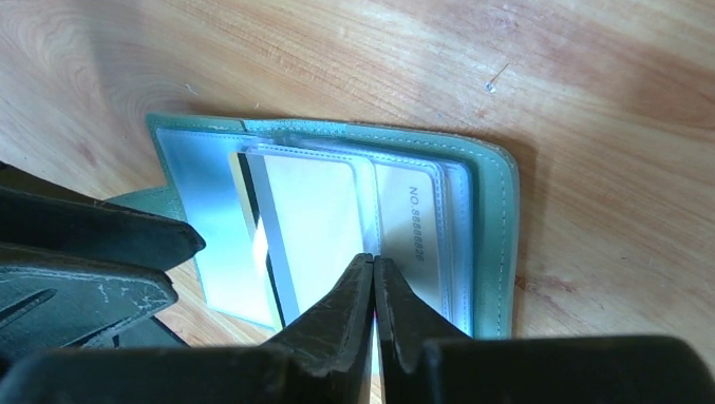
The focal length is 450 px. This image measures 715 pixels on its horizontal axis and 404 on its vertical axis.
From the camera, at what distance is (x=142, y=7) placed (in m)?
0.18

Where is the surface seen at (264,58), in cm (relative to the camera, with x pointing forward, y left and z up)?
(15.7, 3.1, 4.9)

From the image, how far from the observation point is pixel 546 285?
0.426 ft

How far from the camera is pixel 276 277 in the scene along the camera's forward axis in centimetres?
18.3

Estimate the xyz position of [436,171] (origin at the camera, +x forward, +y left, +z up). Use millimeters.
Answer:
(122, -22, 8)

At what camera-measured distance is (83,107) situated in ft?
0.82

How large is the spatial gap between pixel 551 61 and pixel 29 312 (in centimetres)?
17.3

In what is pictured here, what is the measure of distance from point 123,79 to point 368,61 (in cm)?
13.9

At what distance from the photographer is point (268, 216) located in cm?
16.8

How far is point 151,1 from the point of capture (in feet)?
0.59

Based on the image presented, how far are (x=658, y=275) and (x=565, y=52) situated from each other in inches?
2.39

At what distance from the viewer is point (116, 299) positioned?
0.15 meters

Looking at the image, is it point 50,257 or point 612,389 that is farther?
point 50,257

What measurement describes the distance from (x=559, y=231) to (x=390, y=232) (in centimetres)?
4.9

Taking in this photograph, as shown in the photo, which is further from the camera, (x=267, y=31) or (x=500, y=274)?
(x=267, y=31)

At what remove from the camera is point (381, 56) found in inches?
5.11

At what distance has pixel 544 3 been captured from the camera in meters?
0.10

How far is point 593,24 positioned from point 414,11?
0.04m

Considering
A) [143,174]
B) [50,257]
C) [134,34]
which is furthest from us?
[143,174]

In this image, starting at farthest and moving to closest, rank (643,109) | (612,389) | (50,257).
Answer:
1. (50,257)
2. (643,109)
3. (612,389)

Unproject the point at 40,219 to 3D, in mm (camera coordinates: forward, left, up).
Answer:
(168, 114, -7)

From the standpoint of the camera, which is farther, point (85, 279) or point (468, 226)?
point (85, 279)

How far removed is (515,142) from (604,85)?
2.5cm
